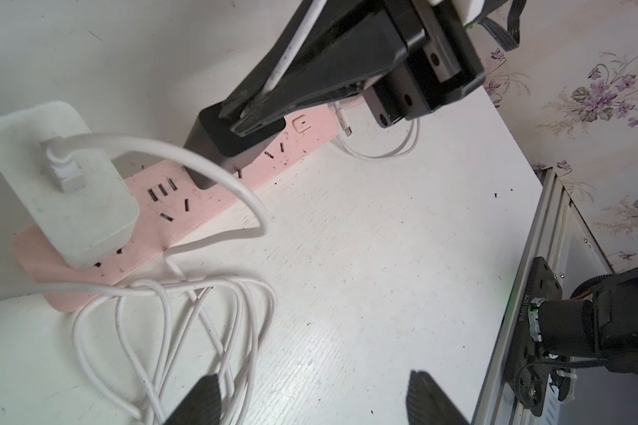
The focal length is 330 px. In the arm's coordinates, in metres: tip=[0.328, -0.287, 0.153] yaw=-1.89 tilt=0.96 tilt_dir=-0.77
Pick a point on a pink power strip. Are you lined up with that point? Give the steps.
Pink power strip: at (177, 205)
Going straight down, the gripper lands at: (197, 360)
Gap right in the picture ≈ -0.029 m
Gap up in the picture ≈ 0.082 m
Picture right, in the arm's axes = (cos(yaw), sin(yaw)) = (cos(-1.89), sin(-1.89)) = (-0.314, -0.949)
Picture up, in the arm's axes = (-sin(yaw), cos(yaw)) = (0.949, -0.314)
Move = gap right × picture right + gap up × picture up = -0.029 × (-0.314, -0.949) + 0.082 × (0.949, -0.314) = (0.087, 0.002) m
New position = tip + move = (0.328, -0.287) + (0.087, 0.002) = (0.415, -0.285) m
Distance to move = √(0.087² + 0.002²) = 0.087 m
Lined up (within 0.02 m)? 0.087 ≥ 0.02, so no
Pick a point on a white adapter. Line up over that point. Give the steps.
White adapter: at (85, 216)
Going straight down, the gripper lands at: (197, 360)
Gap right in the picture ≈ -0.068 m
Gap up in the picture ≈ 0.053 m
Picture right, in the arm's axes = (cos(yaw), sin(yaw)) = (cos(-1.89), sin(-1.89)) = (-0.314, -0.949)
Picture up, in the arm's axes = (-sin(yaw), cos(yaw)) = (0.949, -0.314)
Move = gap right × picture right + gap up × picture up = -0.068 × (-0.314, -0.949) + 0.053 × (0.949, -0.314) = (0.072, 0.048) m
New position = tip + move = (0.328, -0.287) + (0.072, 0.048) = (0.400, -0.239) m
Distance to move = √(0.072² + 0.048²) = 0.087 m
Already lined up (within 0.02 m)? 0.087 ≥ 0.02, so no
